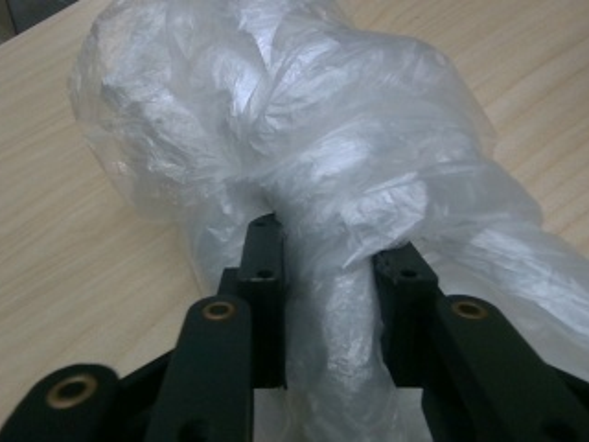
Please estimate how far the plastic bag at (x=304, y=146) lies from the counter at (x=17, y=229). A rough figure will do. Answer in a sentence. Measured point to point, the plastic bag at (x=304, y=146) and the counter at (x=17, y=229) are 17 cm apart.
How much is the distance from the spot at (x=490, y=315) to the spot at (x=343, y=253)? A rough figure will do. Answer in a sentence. The distance from the spot at (x=490, y=315) to the spot at (x=343, y=253) is 3 cm.
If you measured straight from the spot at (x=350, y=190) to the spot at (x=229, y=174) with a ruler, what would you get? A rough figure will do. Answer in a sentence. The estimated distance from the spot at (x=229, y=174) to the spot at (x=350, y=190) is 4 cm.
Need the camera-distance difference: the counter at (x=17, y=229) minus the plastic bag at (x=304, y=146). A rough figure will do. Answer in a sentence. The additional distance from the camera to the counter at (x=17, y=229), beyond the plastic bag at (x=304, y=146), is 9 cm.
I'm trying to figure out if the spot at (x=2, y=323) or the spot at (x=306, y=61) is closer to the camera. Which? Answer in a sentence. In this photo, of the spot at (x=2, y=323) and the spot at (x=306, y=61), the one closer to the camera is the spot at (x=306, y=61).
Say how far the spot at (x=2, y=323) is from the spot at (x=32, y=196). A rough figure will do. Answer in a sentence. Taking depth into account, the spot at (x=2, y=323) and the spot at (x=32, y=196) are 6 cm apart.
